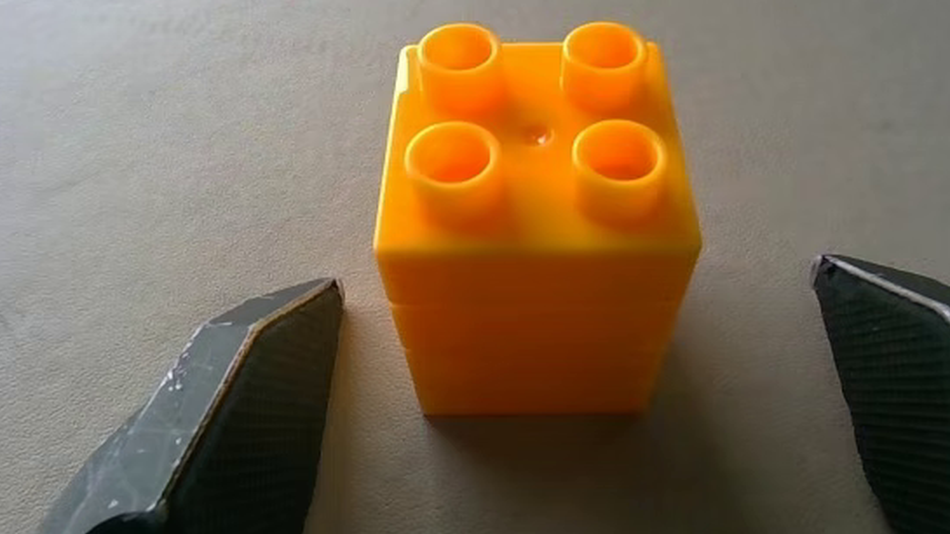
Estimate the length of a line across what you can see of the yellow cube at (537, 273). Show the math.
True size ≈ 4.8 cm
Opposite edges: (537, 44), (537, 414)
Size in the image = 414 - 44 = 370 px
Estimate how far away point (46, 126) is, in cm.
13.3
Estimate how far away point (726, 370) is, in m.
0.098
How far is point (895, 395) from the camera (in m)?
0.078
